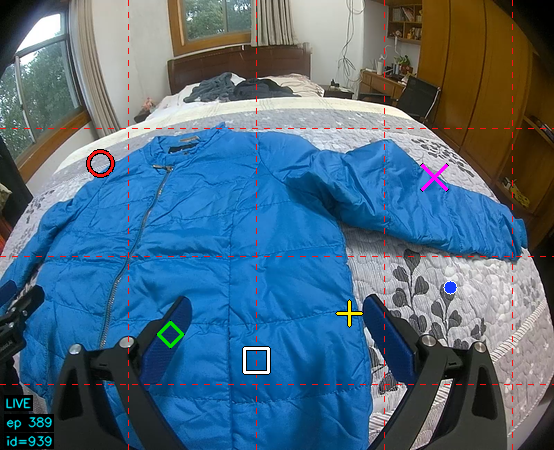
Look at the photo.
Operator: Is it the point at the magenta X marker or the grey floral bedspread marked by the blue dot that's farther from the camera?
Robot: point at the magenta X marker
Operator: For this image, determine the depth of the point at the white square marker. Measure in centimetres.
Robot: 14
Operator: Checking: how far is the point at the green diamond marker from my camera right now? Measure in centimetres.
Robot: 8
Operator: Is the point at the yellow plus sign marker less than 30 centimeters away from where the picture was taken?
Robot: Yes
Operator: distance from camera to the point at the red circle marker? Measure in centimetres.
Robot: 41
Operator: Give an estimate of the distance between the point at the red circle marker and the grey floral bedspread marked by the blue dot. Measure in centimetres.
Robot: 77
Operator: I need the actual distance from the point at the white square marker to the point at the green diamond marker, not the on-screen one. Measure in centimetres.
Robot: 8
